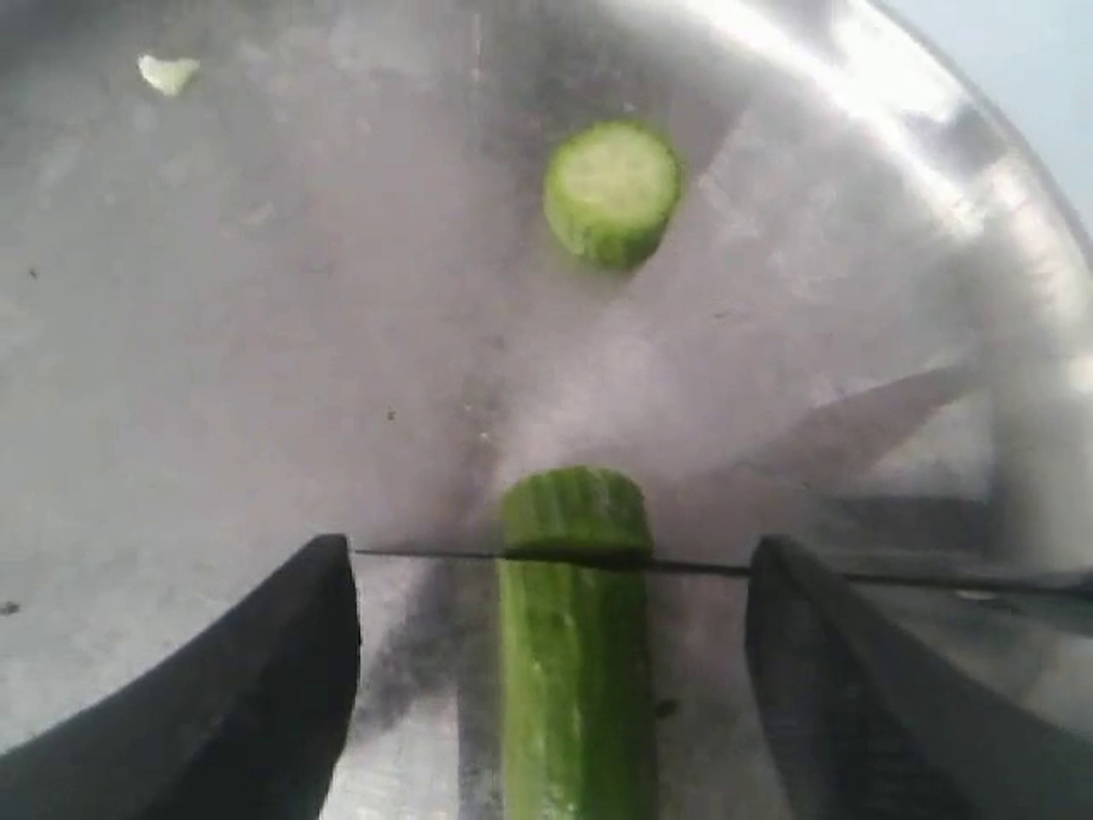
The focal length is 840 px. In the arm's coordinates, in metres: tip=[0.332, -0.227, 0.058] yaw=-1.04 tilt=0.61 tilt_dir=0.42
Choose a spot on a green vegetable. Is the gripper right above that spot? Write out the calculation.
Green vegetable: pixel (579, 665)
Going straight down, the gripper lands at: (548, 595)
Error right in the picture ≈ 0.004 m
Error up in the picture ≈ -0.011 m
Picture right, in the arm's axes = (cos(yaw), sin(yaw)) = (cos(-1.04), sin(-1.04)) = (0.506, -0.862)
Picture up, in the arm's axes = (-sin(yaw), cos(yaw)) = (0.862, 0.506)
Move = error right × picture right + error up × picture up = 0.004 × (0.506, -0.862) + (-0.011) × (0.862, 0.506) = (-0.007, -0.009) m
New position = tip + move = (0.332, -0.227) + (-0.007, -0.009) = (0.325, -0.236) m
Length of the move = √((-0.007)² + (-0.009)²) = 0.011 m
Lined up (within 0.02 m)? 0.011 < 0.02, so yes
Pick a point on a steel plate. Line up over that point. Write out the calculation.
Steel plate: pixel (255, 342)
Going straight down, the gripper lands at: (548, 595)
Error right in the picture ≈ -0.054 m
Error up in the picture ≈ 0.046 m
Picture right, in the arm's axes = (cos(yaw), sin(yaw)) = (cos(-1.04), sin(-1.04)) = (0.506, -0.862)
Picture up, in the arm's axes = (-sin(yaw), cos(yaw)) = (0.862, 0.506)
Move = error right × picture right + error up × picture up = -0.054 × (0.506, -0.862) + 0.046 × (0.862, 0.506) = (0.012, 0.070) m
New position = tip + move = (0.332, -0.227) + (0.012, 0.070) = (0.344, -0.157) m
Length of the move = √(0.012² + 0.070²) = 0.071 m
Already lined up (within 0.02 m)? 0.071 ≥ 0.02, so no
